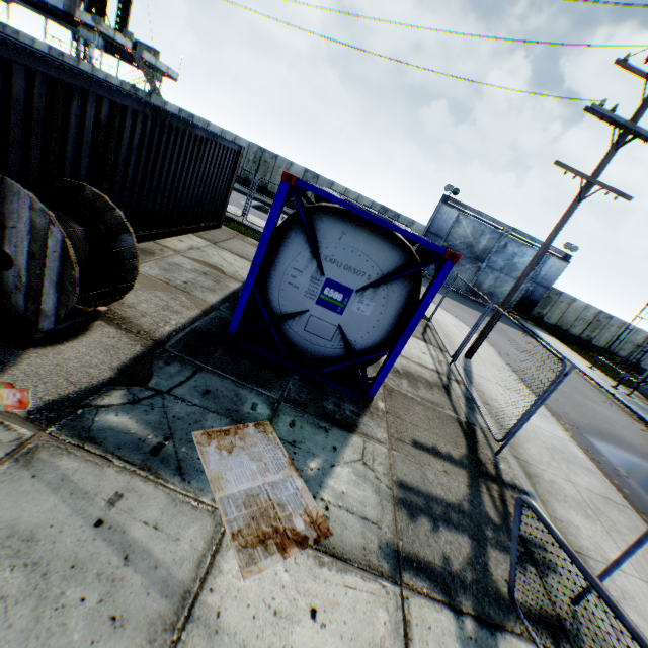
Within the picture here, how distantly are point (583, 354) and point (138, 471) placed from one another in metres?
30.6

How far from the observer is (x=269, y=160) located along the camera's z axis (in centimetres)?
2641

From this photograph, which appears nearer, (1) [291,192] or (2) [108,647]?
(2) [108,647]

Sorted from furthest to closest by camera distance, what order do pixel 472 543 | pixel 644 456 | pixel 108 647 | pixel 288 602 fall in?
1. pixel 644 456
2. pixel 472 543
3. pixel 288 602
4. pixel 108 647

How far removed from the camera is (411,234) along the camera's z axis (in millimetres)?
4914

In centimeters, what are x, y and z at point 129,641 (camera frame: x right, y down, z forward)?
(-132, 214, 219)

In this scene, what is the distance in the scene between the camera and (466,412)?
742 centimetres

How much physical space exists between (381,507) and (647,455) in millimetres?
12371

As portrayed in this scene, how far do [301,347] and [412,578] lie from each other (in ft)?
12.0

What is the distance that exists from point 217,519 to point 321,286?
3.51 m

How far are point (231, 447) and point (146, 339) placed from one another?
229 centimetres

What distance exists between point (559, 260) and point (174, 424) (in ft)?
103

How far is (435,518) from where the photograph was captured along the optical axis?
14.0 feet

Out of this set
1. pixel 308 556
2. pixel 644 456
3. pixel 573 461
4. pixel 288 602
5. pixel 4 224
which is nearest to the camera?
pixel 288 602

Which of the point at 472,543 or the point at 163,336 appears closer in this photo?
the point at 472,543

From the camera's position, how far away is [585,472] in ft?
24.0

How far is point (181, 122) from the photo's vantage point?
7590 millimetres

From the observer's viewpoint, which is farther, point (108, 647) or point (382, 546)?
point (382, 546)

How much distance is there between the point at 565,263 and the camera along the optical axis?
2636cm

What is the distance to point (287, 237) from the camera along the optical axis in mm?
5332

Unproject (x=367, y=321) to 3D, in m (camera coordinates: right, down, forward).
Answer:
(0.73, -0.04, 5.53)

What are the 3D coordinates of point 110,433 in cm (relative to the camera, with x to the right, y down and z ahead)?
(-225, 116, 341)

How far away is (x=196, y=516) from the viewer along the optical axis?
3.05m
